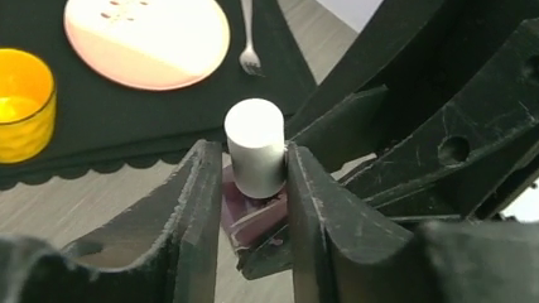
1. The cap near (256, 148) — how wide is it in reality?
1.5cm
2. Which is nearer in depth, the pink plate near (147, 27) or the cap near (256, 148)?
the cap
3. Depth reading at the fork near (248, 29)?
70.8cm
